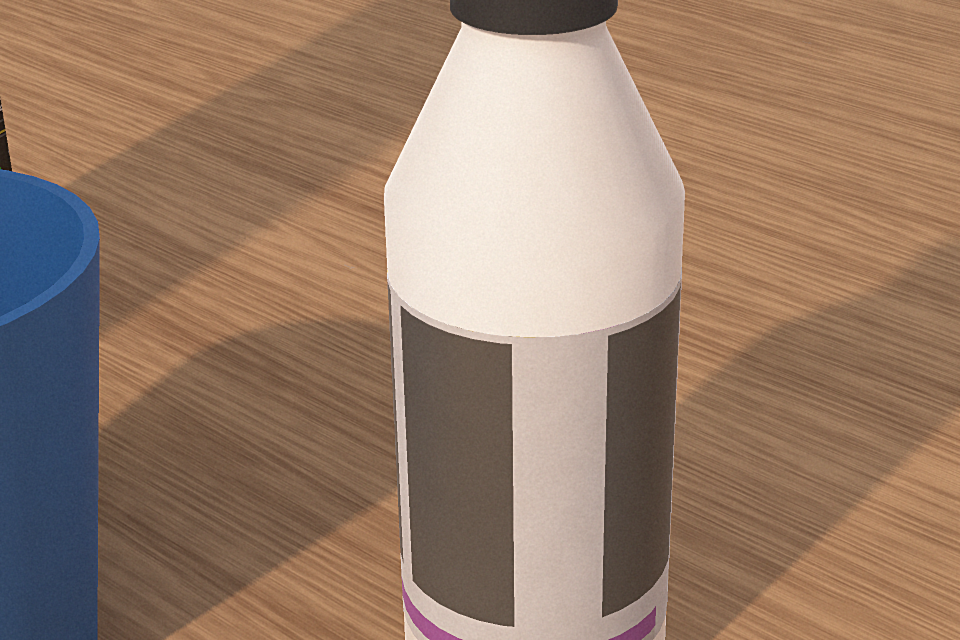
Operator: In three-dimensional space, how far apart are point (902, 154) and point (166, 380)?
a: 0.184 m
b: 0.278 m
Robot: b
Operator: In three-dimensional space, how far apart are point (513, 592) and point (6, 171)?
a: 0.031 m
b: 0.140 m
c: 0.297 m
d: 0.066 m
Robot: b
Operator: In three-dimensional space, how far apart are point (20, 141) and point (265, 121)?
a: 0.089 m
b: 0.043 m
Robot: a
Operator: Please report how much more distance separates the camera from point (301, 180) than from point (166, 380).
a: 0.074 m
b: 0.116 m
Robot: b
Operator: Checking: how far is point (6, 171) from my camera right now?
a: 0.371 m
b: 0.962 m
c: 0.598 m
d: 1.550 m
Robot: a
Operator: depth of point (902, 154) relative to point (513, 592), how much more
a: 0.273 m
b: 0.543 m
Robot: a
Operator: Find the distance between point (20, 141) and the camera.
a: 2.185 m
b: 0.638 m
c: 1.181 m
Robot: b
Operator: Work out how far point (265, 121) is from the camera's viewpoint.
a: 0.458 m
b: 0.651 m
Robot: b
